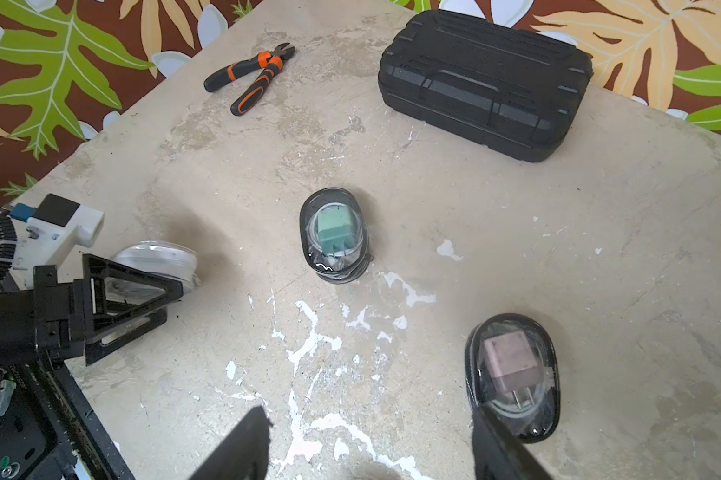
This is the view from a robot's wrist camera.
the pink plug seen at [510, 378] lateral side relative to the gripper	right
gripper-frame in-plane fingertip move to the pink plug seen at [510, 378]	127 millimeters right, 137 millimeters down
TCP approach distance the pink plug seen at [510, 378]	141 millimeters
